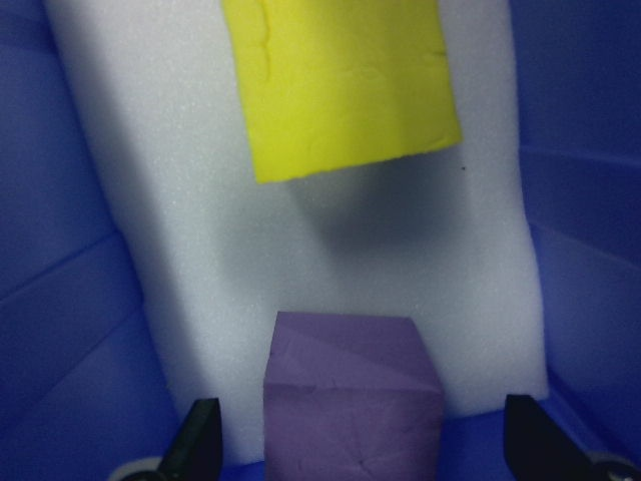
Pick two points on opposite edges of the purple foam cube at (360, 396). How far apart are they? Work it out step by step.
True size ≈ 5.9 cm
Opposite edges: (263, 396), (444, 396)
Apparent size = 444 - 263 = 181 px
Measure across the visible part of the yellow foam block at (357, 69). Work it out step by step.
True size ≈ 5.6 cm
Opposite edges: (238, 93), (446, 53)
Apparent size = √((446 - 238)² + (93 - 53)²) = 212 px
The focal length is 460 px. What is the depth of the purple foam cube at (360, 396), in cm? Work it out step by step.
Distance = focal length · true size / apparent size = 460 · 5.9 / 181 = 15.0 cm
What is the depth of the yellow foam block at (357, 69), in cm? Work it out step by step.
Distance = focal length · true size / apparent size = 460 · 5.6 / 212 = 12.2 cm
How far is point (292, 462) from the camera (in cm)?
15.9
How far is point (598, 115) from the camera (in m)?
0.14
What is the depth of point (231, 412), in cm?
21.3
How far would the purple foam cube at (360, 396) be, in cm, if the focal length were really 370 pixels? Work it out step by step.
Distance = focal length · true size / apparent size = 370 · 5.9 / 181 = 12.1 cm
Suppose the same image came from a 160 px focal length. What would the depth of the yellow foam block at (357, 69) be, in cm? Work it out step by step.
Distance = focal length · true size / apparent size = 160 · 5.6 / 212 = 4.2 cm
